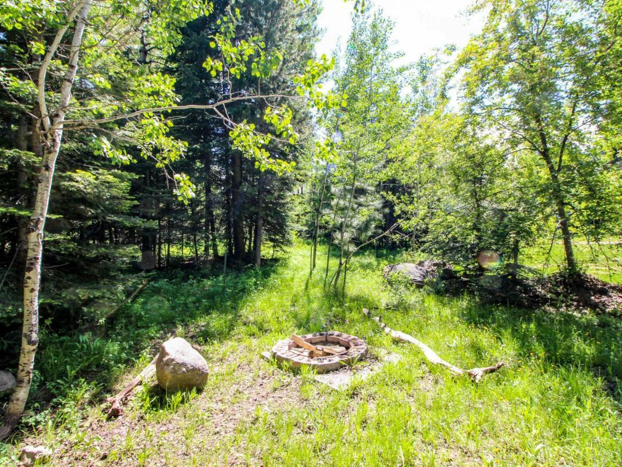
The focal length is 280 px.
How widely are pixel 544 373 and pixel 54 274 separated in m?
8.01

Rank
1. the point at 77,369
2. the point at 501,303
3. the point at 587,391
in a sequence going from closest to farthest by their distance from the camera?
the point at 587,391 < the point at 77,369 < the point at 501,303

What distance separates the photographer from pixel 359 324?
6.29 meters

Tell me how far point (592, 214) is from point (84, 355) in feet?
34.0

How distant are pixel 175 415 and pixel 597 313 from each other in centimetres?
888

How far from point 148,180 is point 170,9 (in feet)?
24.4

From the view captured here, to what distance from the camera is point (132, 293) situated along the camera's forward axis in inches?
296

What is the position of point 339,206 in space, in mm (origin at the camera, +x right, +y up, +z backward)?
(1209, 1108, -11454)

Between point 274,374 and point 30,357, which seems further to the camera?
point 274,374

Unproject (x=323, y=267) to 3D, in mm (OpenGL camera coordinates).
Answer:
(614, -1624, -13283)

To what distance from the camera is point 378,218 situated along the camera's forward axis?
1279 centimetres

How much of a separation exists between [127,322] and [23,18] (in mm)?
5373

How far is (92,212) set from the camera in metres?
5.39

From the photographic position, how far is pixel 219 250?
1301cm

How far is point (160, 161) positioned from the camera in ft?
13.2

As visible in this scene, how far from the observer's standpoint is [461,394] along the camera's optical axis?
3525 millimetres

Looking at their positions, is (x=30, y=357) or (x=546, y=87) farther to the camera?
(x=546, y=87)

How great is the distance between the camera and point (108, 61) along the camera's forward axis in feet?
16.2

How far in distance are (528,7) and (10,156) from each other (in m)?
11.0

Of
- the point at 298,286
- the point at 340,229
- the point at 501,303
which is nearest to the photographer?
the point at 501,303

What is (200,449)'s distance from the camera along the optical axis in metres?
3.05

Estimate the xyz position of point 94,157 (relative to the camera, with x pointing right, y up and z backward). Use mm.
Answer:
(-5219, 1840, -6933)

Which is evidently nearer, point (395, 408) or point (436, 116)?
point (395, 408)
